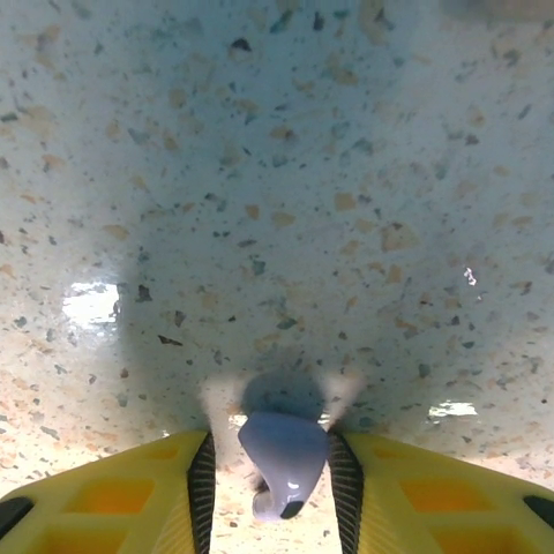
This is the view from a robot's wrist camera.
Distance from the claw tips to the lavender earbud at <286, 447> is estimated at 13 millimeters.
